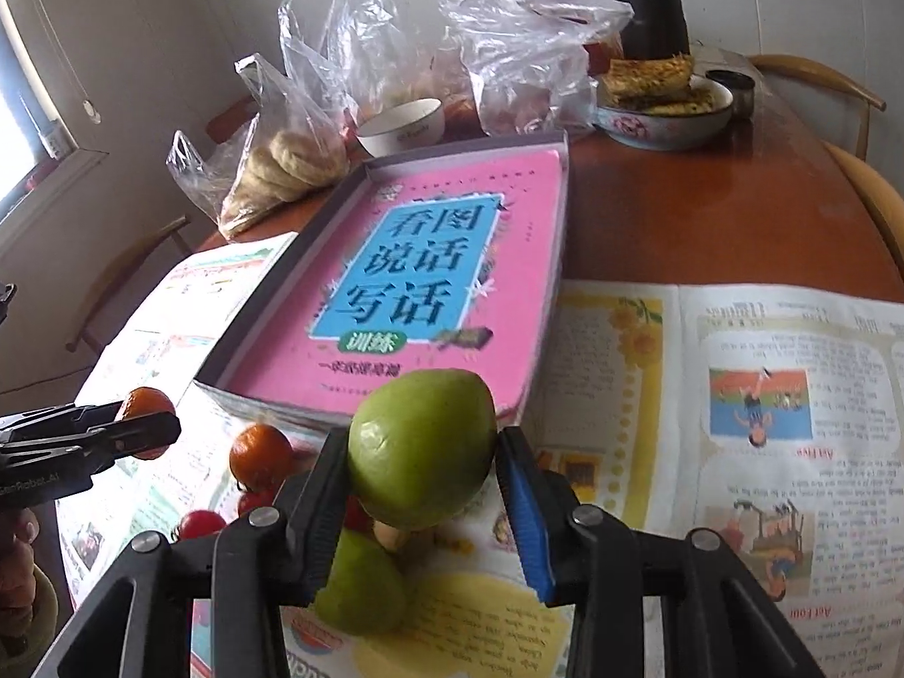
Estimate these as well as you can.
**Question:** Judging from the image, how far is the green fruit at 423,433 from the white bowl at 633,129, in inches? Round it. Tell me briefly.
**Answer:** Straight-line distance, the green fruit at 423,433 to the white bowl at 633,129: 14 inches.

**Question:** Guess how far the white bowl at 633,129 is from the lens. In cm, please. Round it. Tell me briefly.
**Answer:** The distance from the camera to the white bowl at 633,129 is 32 centimetres.

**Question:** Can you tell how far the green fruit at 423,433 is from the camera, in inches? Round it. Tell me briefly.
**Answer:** In this image, the depth of the green fruit at 423,433 is roughly 4 inches.

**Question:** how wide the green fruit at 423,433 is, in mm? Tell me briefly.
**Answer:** A grasp on the green fruit at 423,433 requires a jaw opening of about 39 millimetres.

